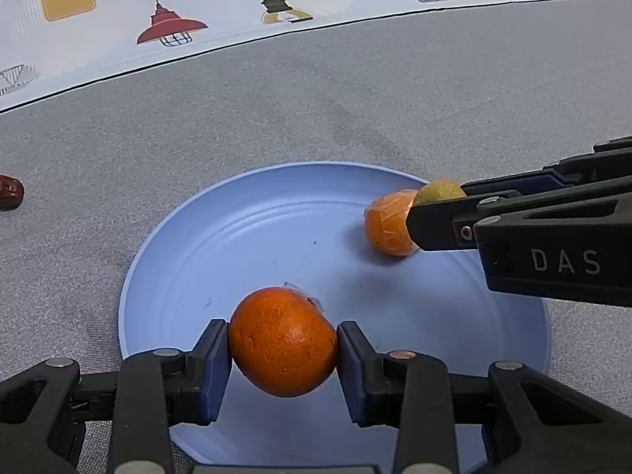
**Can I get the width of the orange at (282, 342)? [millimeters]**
It measures about 29 millimeters.

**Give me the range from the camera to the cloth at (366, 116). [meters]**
0.381 meters, roughly.

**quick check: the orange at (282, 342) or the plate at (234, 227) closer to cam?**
Looks like the orange.

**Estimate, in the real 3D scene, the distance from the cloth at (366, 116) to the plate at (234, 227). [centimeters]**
Best guess: 16.8 centimeters.

